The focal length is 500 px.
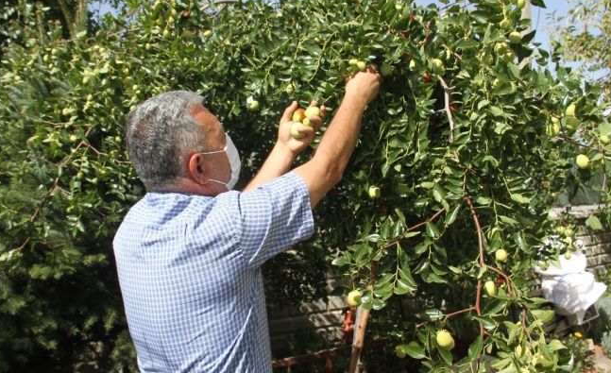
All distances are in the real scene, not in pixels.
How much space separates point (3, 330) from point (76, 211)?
0.84 meters

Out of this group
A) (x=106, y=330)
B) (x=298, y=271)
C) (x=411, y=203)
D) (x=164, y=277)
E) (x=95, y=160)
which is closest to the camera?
(x=164, y=277)

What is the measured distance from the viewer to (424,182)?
1.42m

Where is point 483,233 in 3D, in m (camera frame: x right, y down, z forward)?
(0.51, 0.13, 1.43)

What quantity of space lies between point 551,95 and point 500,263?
1.53ft

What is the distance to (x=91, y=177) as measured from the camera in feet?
7.04

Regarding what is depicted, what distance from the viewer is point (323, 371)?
3.51 meters

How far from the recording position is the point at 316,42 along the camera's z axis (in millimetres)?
1686

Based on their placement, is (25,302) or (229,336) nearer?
(229,336)

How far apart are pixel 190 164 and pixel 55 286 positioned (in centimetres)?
183

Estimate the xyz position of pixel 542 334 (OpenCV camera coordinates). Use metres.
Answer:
(0.54, 0.34, 1.16)

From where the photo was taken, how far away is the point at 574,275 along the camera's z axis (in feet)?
16.5

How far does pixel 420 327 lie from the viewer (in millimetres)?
1485

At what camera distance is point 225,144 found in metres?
1.48

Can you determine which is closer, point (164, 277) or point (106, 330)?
point (164, 277)

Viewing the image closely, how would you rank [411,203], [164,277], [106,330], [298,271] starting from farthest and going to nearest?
[298,271] > [106,330] > [411,203] > [164,277]

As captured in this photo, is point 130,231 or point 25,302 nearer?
point 130,231

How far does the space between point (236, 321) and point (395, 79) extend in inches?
34.8

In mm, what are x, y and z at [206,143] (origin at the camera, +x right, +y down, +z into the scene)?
(-277, -121, 1384)

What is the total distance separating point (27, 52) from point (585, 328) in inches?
225

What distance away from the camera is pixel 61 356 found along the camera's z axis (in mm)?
2768

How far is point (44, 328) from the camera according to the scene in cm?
251

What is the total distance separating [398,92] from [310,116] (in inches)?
11.6
